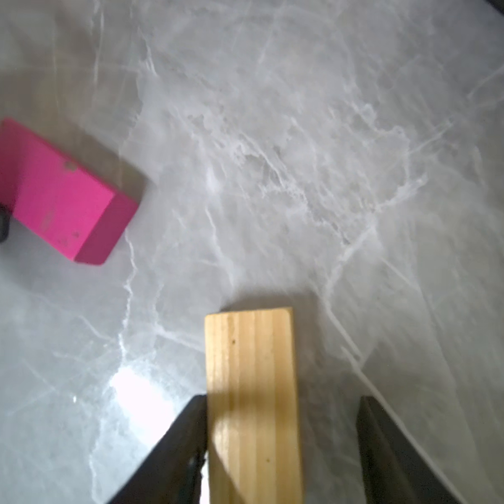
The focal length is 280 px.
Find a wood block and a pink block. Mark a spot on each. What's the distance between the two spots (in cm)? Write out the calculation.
Wood block: at (254, 427), depth ≈ 8.7 cm
Pink block: at (58, 198), depth ≈ 10.5 cm
Offset in the image plane ≈ 10.2 cm
Depth offset = 10.5 - 8.7 = 1.8 cm
Straight-line distance = √(offset in the image plane² + depth offset²) = √(10.2² + 1.8²) = 10.4 cm
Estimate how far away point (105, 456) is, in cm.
10.6
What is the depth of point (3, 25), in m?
0.14
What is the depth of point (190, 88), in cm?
12.3
